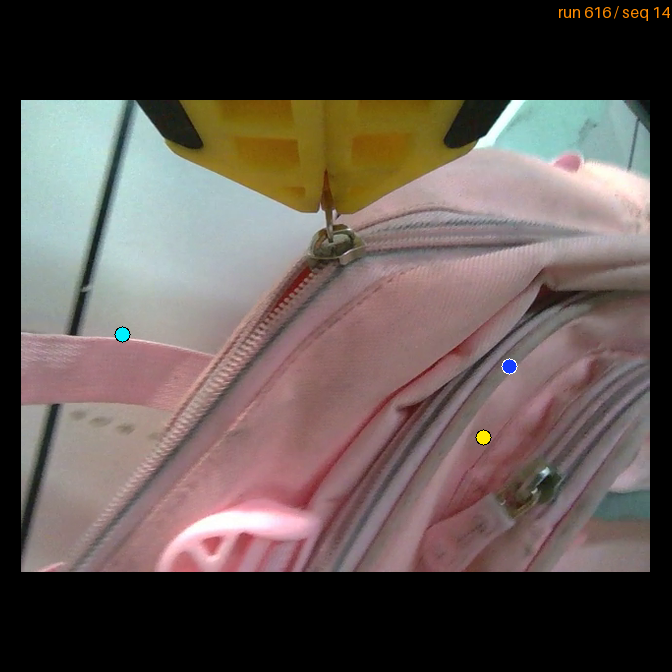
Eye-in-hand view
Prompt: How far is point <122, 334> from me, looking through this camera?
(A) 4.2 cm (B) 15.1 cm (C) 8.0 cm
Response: B

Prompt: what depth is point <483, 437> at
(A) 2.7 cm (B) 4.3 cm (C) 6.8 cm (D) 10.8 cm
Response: D

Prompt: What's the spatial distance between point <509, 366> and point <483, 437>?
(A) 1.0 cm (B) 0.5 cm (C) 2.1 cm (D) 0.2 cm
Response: C

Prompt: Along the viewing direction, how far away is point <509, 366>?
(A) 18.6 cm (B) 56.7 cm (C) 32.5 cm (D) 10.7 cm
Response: D

